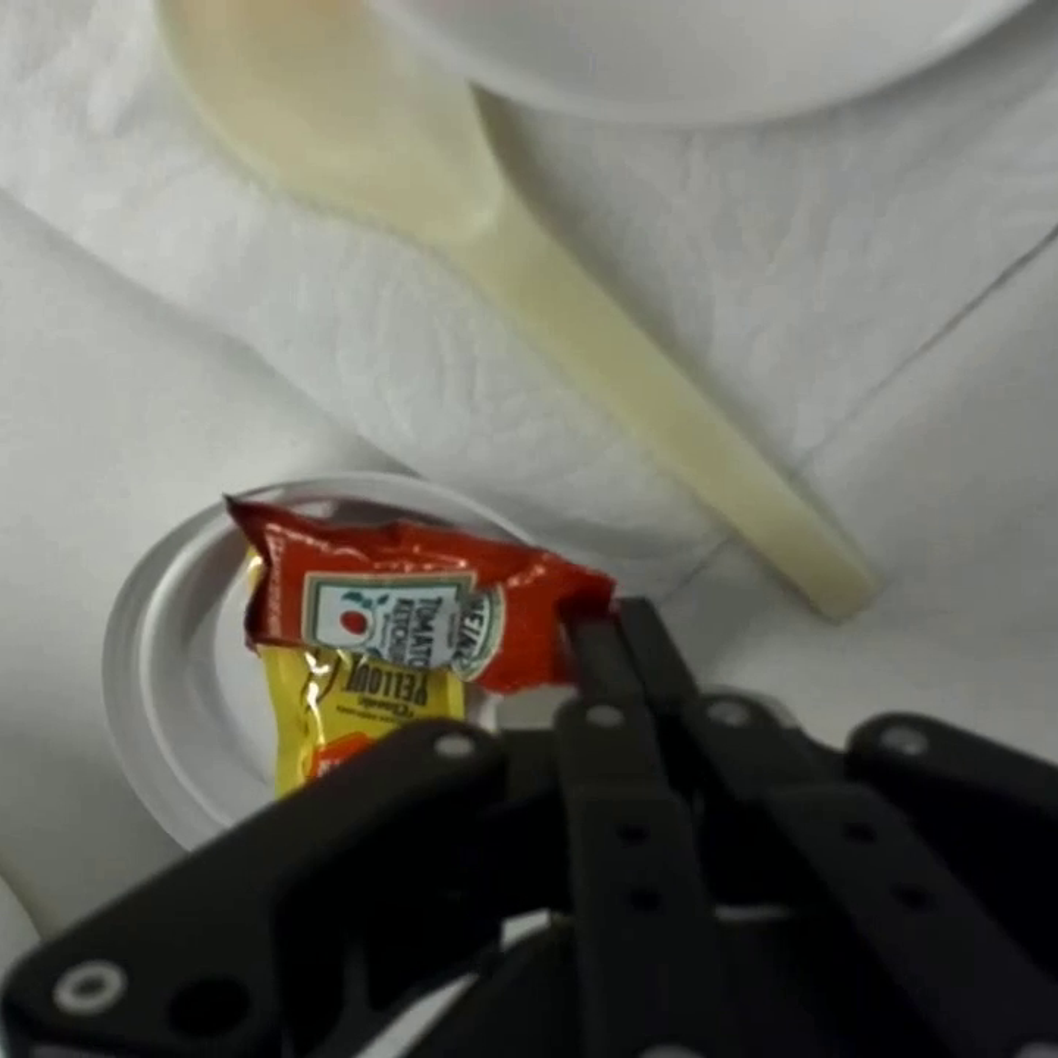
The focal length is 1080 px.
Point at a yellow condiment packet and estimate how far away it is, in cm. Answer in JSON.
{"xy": [353, 707], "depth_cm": 16.8}
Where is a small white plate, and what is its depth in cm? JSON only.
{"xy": [140, 661], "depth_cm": 20.0}
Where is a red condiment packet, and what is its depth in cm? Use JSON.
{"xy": [410, 601], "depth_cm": 16.2}
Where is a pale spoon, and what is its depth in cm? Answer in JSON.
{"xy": [556, 279], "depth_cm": 15.8}
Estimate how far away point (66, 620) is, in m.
0.208
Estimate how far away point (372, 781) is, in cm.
11.4
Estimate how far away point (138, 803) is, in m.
0.225
